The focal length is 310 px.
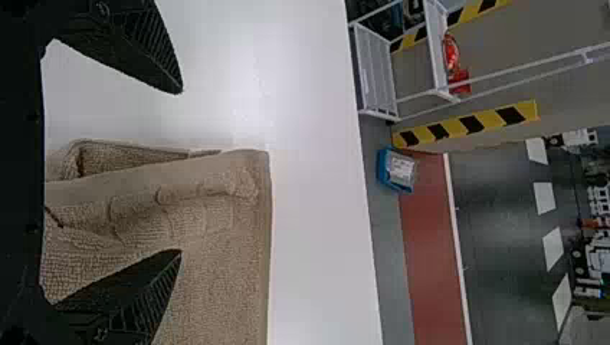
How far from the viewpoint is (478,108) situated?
5.548 feet

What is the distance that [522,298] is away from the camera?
3.881 metres

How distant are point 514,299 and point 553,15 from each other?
3.382 meters

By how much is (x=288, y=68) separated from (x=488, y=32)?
5.888 feet

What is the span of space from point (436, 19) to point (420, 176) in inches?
44.70

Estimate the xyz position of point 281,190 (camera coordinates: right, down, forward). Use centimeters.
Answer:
(-2.3, 1.9, 30.5)

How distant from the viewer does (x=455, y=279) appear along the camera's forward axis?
2.541 m

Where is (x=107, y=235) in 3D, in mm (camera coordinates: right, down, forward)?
(-123, 40, 192)

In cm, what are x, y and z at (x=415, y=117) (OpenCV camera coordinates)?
(68.3, -33.6, 193.4)

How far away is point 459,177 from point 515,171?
2.254 meters

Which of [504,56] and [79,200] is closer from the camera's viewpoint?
[79,200]

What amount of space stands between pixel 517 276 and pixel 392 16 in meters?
3.619

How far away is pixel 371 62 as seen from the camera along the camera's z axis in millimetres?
1885

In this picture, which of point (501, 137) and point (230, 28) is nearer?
point (230, 28)

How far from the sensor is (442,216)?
254.0cm

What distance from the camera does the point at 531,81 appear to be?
4.953 feet

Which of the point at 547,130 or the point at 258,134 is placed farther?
the point at 547,130

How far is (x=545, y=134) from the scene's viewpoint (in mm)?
2020

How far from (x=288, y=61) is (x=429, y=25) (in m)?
1.505

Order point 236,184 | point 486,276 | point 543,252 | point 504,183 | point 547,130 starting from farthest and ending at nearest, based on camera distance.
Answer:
point 543,252, point 504,183, point 486,276, point 547,130, point 236,184

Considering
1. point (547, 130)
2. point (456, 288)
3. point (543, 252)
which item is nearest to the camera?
point (547, 130)

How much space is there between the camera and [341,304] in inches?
13.39

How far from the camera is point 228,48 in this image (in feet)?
0.931
